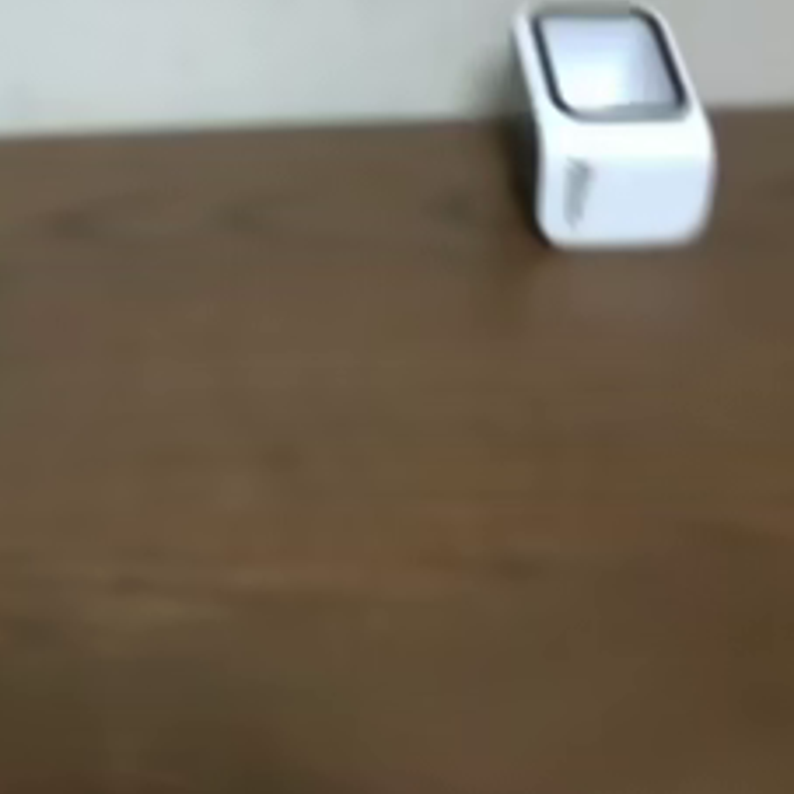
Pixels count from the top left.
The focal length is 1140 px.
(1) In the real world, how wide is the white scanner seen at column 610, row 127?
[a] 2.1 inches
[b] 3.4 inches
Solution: b
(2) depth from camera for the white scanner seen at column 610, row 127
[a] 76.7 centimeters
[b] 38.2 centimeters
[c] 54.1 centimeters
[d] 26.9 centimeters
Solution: c
